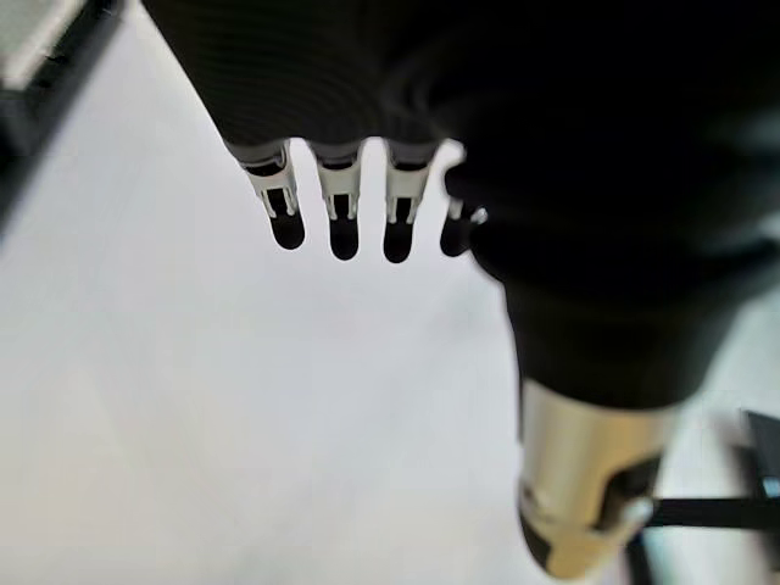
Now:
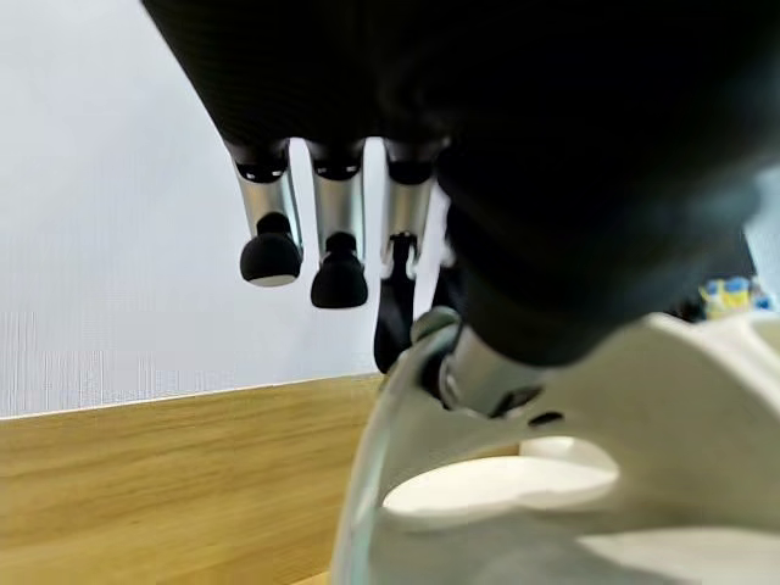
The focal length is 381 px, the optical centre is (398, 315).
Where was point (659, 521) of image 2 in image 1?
out of view
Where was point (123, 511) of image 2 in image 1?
out of view
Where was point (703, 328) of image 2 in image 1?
out of view
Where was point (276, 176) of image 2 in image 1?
on the gripper
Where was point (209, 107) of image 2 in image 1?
on the gripper
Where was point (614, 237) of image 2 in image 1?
on the gripper
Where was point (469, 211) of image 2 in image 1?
on the gripper
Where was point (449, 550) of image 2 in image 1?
out of view
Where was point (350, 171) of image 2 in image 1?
on the gripper
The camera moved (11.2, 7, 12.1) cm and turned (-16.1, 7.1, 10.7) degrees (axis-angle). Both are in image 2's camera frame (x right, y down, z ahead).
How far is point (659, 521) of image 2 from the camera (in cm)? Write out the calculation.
Same point in image 1: out of view, so can't triangulate
Depth ≈ 13.3 cm
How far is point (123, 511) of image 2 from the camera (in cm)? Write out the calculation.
Same point in image 1: out of view, so can't triangulate
Depth ≈ 11.3 cm
